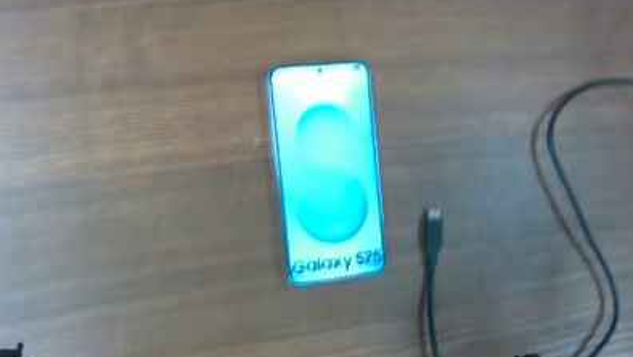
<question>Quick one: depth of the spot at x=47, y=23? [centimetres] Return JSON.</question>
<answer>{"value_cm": 30.8}</answer>
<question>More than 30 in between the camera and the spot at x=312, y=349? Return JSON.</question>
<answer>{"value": false}</answer>
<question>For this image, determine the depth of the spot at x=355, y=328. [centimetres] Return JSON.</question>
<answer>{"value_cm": 36.9}</answer>
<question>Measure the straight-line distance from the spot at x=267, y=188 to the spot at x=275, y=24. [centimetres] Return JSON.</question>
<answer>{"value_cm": 10.9}</answer>
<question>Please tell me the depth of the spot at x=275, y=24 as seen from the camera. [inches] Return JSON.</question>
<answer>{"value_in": 13.8}</answer>
